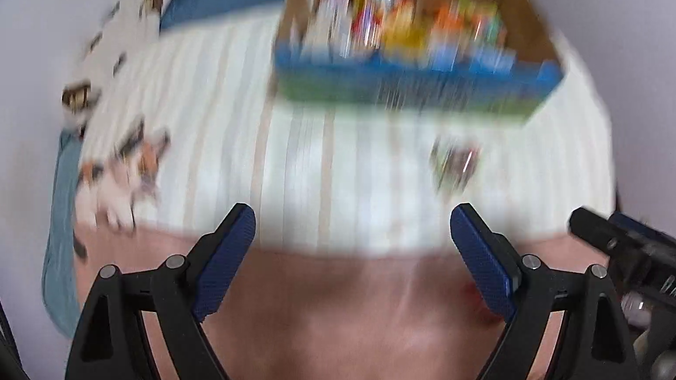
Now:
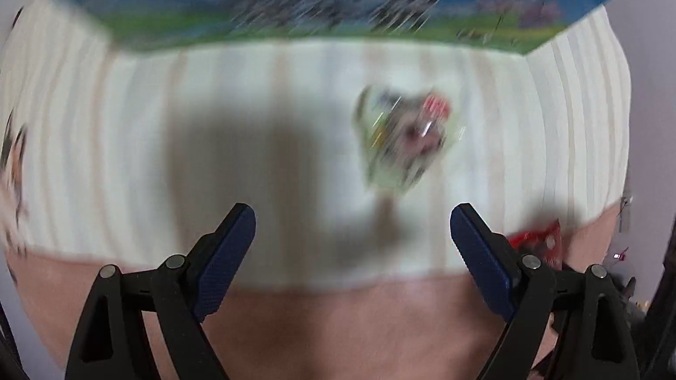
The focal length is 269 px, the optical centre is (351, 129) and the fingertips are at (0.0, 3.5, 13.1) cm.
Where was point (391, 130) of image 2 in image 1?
[450, 162]
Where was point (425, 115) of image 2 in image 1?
[467, 154]
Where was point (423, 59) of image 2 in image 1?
[468, 121]
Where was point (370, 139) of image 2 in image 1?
[440, 166]
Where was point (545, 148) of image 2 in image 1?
[536, 177]
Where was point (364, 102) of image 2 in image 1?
[437, 146]
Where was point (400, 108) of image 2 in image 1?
[455, 150]
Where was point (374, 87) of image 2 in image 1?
[442, 138]
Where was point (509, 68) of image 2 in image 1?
[514, 128]
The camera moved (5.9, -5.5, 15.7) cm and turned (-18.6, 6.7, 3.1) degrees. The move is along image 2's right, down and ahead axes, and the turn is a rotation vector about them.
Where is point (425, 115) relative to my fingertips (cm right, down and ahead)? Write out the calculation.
Same point in image 1: (467, 154)
Lens distortion: too large to triangulate
Depth ≈ 15.3 cm
Right of the camera ≈ 4.4 cm
Down from the camera ≈ -0.9 cm
Offset = (right, down, depth) - fingertips = (4.4, -0.9, 15.3) - (0.0, 3.5, 13.1) = (4.4, -4.4, 2.2) cm
Between the fingers? no
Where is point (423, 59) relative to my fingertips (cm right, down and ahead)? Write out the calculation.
Same point in image 1: (468, 121)
Lens distortion: too large to triangulate
Depth ≈ 16.9 cm
Right of the camera ≈ 4.8 cm
Down from the camera ≈ -4.7 cm
Offset = (right, down, depth) - fingertips = (4.8, -4.7, 16.9) - (0.0, 3.5, 13.1) = (4.8, -8.2, 3.8) cm
Between the fingers? no
